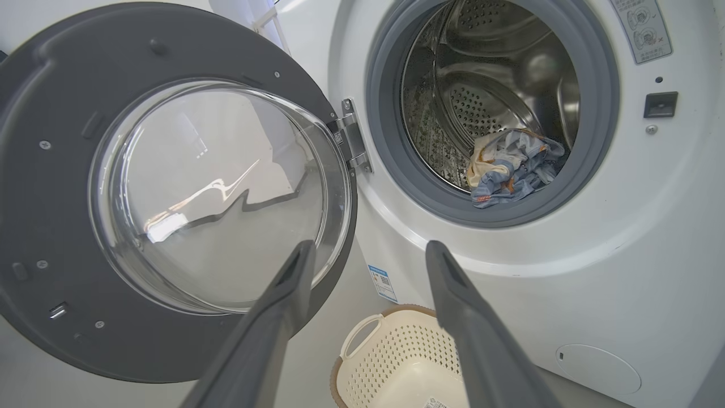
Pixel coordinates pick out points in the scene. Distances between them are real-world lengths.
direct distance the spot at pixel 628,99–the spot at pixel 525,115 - 34.0 cm
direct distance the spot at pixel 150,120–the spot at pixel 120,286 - 16.6 cm
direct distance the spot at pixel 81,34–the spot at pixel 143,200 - 15.4 cm
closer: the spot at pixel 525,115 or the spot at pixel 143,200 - The spot at pixel 143,200
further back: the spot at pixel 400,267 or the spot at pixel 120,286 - The spot at pixel 400,267
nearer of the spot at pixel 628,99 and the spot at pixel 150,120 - The spot at pixel 628,99
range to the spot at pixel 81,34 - 22.1 cm
